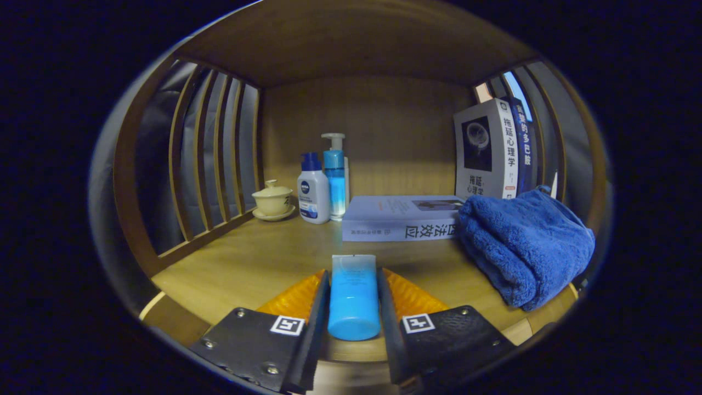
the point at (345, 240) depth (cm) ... 24
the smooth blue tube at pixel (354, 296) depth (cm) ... 10
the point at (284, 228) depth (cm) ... 29
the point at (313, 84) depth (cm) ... 33
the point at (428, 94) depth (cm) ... 32
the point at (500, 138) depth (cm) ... 18
